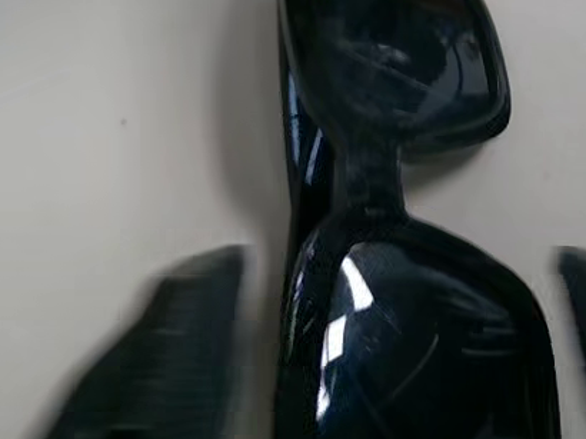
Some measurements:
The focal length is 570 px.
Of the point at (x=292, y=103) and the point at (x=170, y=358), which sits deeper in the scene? The point at (x=292, y=103).
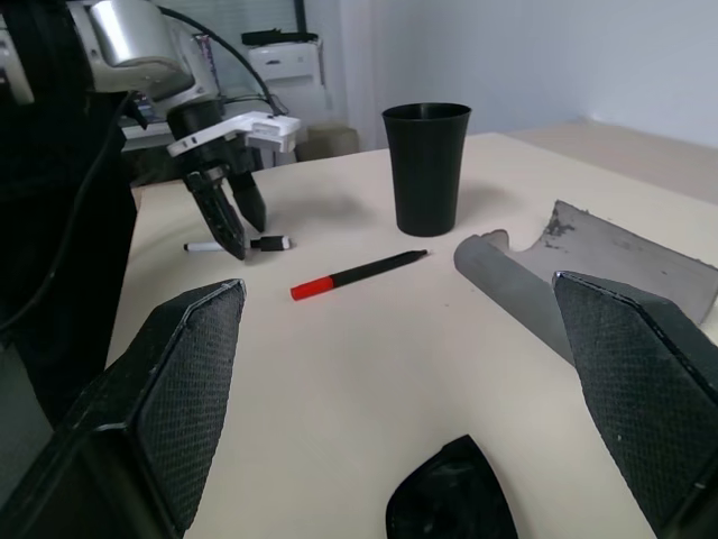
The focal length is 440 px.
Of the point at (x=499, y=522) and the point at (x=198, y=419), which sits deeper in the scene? The point at (x=499, y=522).
